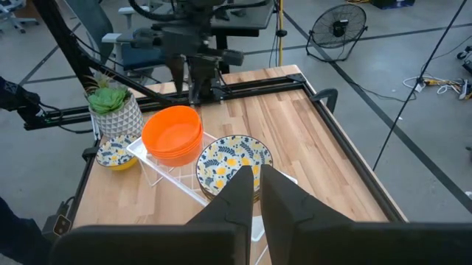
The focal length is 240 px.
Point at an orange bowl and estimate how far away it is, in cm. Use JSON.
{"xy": [172, 127], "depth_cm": 52.9}
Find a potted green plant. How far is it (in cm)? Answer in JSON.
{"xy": [113, 107], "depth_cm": 67.6}
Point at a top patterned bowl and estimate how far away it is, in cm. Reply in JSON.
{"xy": [237, 151], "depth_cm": 43.1}
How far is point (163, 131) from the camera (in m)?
0.519
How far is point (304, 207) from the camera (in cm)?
6.7
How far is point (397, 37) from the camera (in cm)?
310.6
